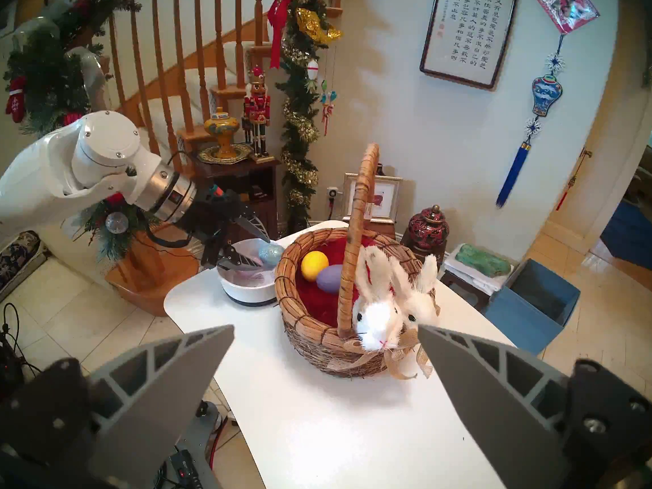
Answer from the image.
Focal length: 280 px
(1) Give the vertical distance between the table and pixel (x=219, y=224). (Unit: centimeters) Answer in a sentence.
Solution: Its height is 14.3 centimetres.
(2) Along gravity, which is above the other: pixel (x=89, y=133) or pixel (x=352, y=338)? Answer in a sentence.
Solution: Pixel (x=89, y=133) is higher.
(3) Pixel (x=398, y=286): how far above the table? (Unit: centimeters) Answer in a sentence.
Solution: It's 17.4 centimetres up.
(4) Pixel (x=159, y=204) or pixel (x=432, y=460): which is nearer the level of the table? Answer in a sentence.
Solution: Pixel (x=432, y=460) is lower.
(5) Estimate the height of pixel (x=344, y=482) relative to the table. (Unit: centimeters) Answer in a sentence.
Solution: Its height is 0.0 centimetres.
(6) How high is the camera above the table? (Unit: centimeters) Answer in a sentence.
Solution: It's 38.9 centimetres up.
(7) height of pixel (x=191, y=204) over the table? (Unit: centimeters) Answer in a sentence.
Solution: Its height is 18.0 centimetres.
